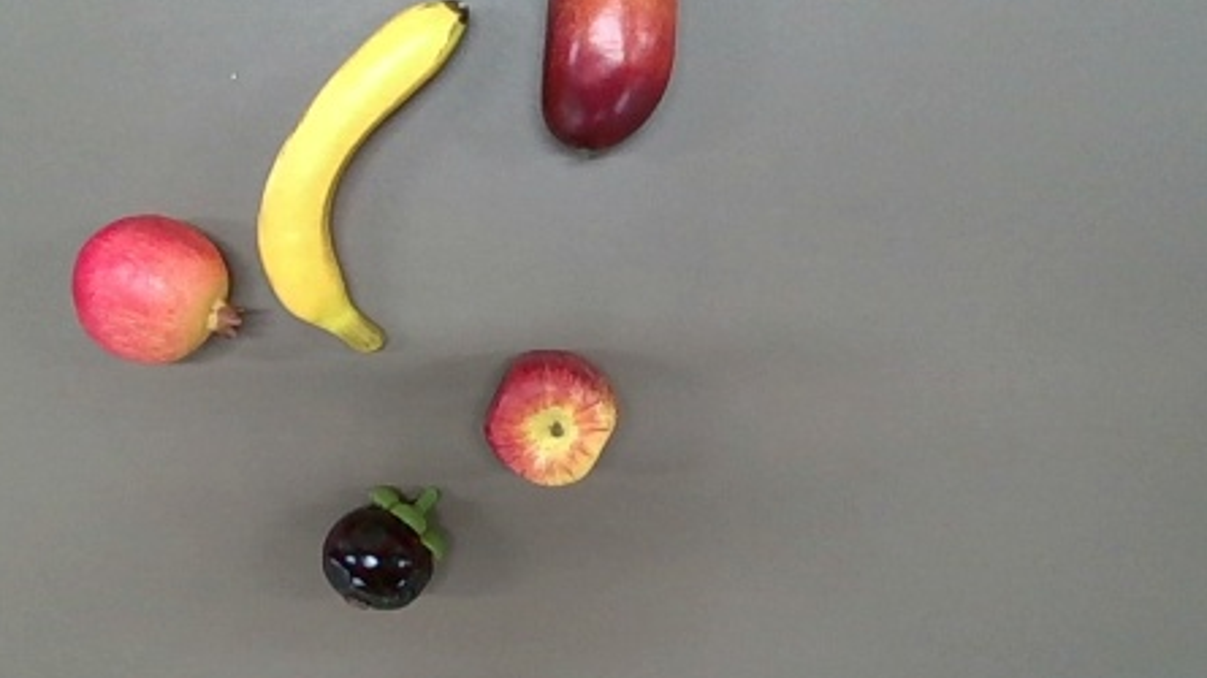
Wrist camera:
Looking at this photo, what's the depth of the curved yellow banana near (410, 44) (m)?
Depth: 0.525 metres.

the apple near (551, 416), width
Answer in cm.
I'd say 6.2 centimetres.

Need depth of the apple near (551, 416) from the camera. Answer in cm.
Its depth is about 53.7 centimetres.

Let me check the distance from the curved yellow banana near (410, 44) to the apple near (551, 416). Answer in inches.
I get 7.9 inches.

